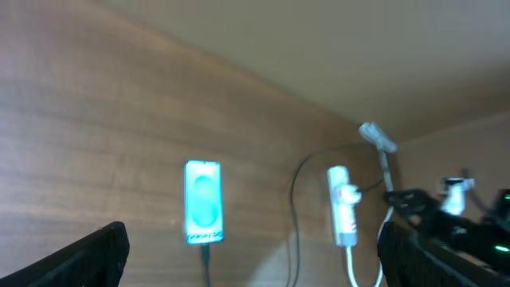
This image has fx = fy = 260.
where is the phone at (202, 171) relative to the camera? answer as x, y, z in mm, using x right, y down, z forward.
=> (-99, 51, 483)
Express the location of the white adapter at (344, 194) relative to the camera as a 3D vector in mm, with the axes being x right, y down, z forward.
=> (226, 126, 653)
